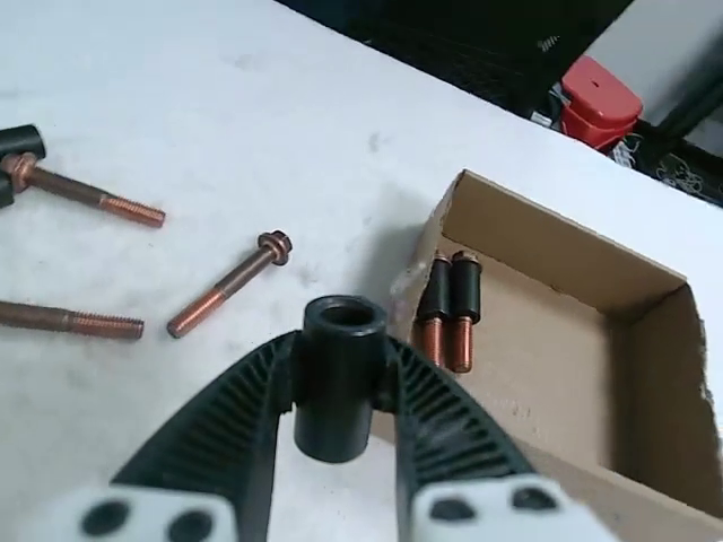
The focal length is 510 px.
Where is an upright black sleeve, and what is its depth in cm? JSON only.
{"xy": [337, 390], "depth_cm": 11.9}
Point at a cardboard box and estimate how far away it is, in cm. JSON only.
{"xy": [565, 242], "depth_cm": 29.5}
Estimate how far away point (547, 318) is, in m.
0.299
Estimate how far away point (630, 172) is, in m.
0.426
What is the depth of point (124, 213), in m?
0.252
